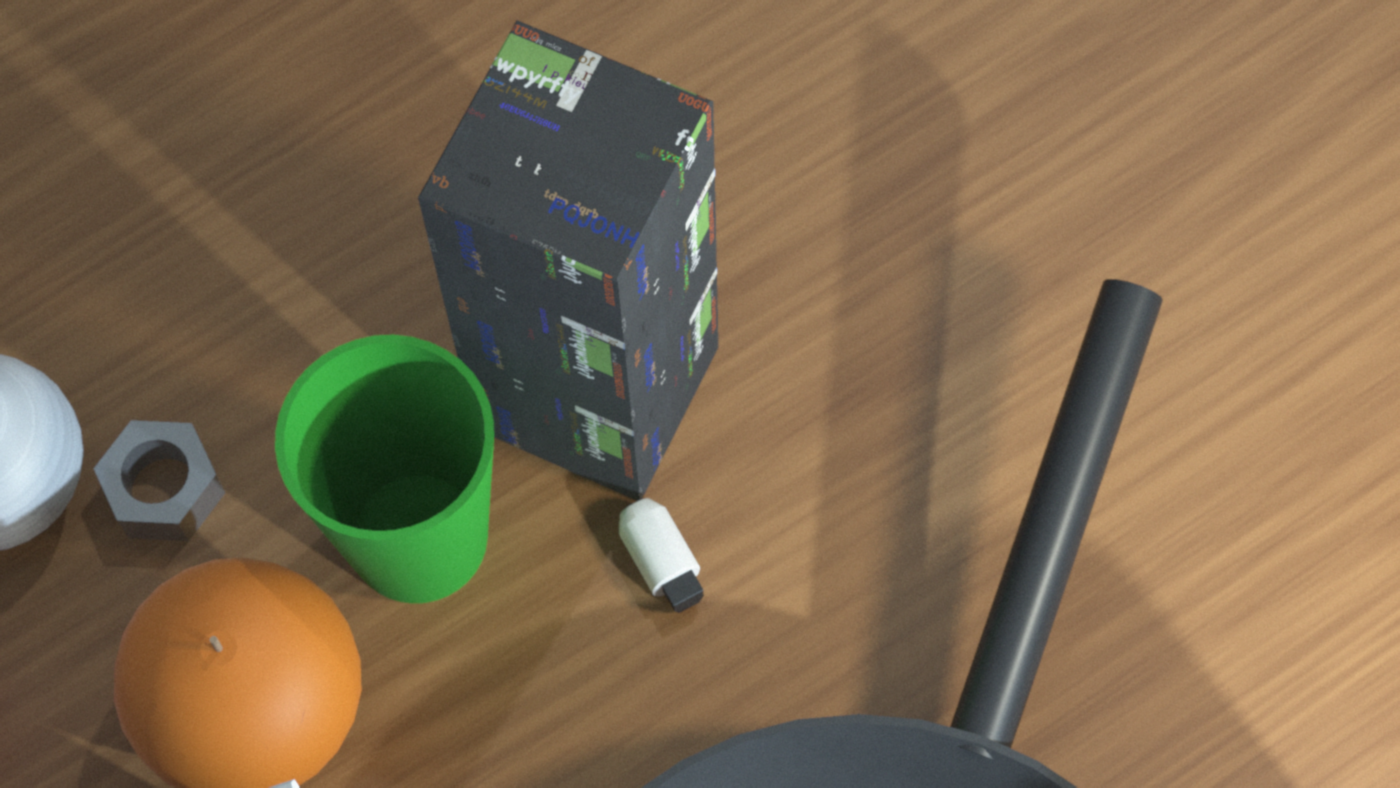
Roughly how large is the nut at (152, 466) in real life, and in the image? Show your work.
Actual size ≈ 4.8 cm
Edges: (131, 421), (187, 540)
Apparent size = √((187 - 131)² + (540 - 421)²) = 132 px
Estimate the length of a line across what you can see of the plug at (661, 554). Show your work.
Actual size ≈ 4.3 cm
Edges: (632, 504), (691, 606)
Apparent size = √((691 - 632)² + (606 - 504)²) = 118 px
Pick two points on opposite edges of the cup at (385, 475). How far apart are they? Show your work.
Actual size ≈ 7.0 cm
Edges: (322, 530), (484, 392)
Apparent size = √((484 - 322)² + (530 - 392)²) = 213 px
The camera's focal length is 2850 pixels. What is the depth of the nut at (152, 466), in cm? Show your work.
Distance from the camera = focal length · actual size / apparent size = 2850 · 4.8 / 132 = 103.6 cm
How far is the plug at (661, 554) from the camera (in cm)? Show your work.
Distance from the camera = focal length · actual size / apparent size = 2850 · 4.3 / 118 = 103.9 cm
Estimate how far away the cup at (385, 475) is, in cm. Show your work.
Distance from the camera = focal length · actual size / apparent size = 2850 · 7.0 / 213 = 93.7 cm
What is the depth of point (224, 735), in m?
0.941
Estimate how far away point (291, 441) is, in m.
0.951
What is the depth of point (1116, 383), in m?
0.984
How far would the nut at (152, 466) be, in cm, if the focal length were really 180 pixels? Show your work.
Distance from the camera = focal length · actual size / apparent size = 180 · 4.8 / 132 = 6.5 cm
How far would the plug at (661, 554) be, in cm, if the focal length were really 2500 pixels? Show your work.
Distance from the camera = focal length · actual size / apparent size = 2500 · 4.3 / 118 = 91.1 cm
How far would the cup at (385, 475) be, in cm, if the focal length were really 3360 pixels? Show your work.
Distance from the camera = focal length · actual size / apparent size = 3360 · 7.0 / 213 = 110.4 cm
